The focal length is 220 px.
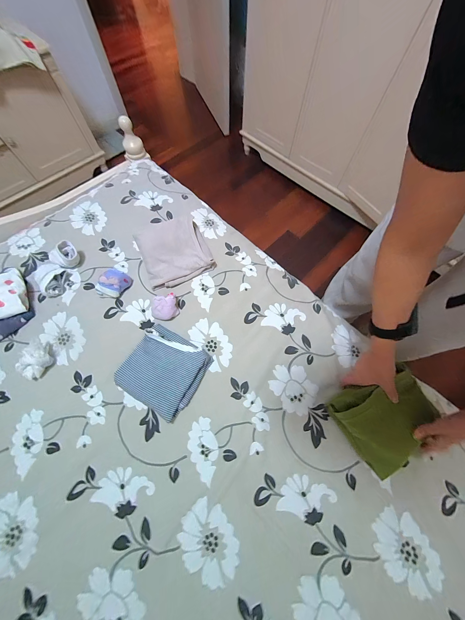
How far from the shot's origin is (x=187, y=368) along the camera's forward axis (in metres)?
0.547

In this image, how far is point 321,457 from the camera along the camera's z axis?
0.497 metres

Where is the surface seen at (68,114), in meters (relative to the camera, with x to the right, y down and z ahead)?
(-0.900, -1.074, 1.184)

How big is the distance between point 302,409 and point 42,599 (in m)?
0.625

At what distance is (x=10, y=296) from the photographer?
56.1cm

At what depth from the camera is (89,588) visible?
416 millimetres

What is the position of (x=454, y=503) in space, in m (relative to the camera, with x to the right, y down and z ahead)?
(0.472, 0.411, 0.459)

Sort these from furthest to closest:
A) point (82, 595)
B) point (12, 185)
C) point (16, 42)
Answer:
point (12, 185) → point (16, 42) → point (82, 595)

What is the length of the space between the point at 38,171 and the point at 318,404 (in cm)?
182.2

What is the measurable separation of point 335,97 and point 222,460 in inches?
62.46

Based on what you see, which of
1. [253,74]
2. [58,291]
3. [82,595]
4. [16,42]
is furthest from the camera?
[253,74]

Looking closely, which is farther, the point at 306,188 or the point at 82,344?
the point at 306,188

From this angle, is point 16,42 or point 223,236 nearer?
point 223,236

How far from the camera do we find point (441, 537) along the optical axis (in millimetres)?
434

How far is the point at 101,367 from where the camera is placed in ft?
1.863

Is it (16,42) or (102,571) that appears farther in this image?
(16,42)

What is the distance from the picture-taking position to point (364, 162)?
3.985 feet

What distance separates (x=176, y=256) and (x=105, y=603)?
2.495ft

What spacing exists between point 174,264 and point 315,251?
1043 mm

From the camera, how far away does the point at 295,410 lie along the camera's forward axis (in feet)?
1.743

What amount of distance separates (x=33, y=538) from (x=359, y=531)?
2.191 feet

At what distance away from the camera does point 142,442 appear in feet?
1.670

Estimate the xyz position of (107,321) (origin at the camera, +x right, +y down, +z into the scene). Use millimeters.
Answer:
(-352, 31, 611)
